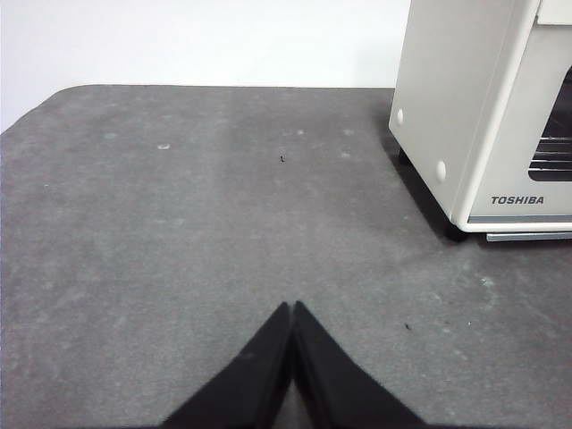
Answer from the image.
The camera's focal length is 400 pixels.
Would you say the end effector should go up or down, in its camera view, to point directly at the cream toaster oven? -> up
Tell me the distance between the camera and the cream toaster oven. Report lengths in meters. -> 0.277 m
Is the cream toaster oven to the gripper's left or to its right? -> right
